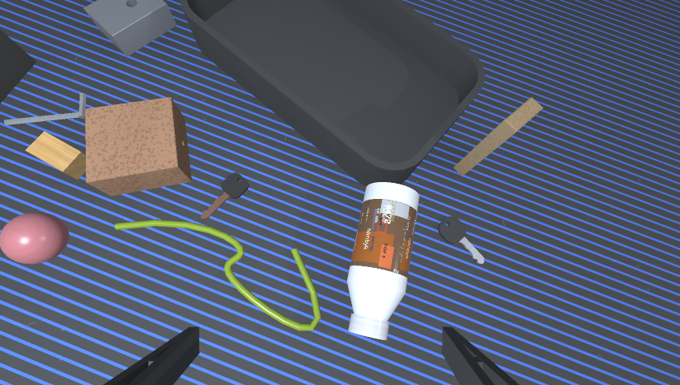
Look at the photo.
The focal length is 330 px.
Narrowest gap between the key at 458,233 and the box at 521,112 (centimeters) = 4.4
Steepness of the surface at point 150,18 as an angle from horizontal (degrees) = 89
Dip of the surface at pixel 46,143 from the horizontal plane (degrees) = 0
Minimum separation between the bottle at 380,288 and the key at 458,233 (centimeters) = 3.3
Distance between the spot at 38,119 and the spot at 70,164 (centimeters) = 7.0
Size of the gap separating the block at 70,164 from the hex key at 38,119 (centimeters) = 2.1
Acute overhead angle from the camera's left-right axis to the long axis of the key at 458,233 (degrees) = 50
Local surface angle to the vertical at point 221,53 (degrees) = 0
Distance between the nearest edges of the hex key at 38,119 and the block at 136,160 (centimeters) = 2.4
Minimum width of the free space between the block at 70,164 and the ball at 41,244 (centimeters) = 3.6
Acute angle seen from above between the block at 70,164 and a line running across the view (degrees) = 28
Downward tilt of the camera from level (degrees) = 71
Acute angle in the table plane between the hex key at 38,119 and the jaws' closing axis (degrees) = 11
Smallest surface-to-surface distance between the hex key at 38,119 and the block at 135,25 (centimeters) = 5.5
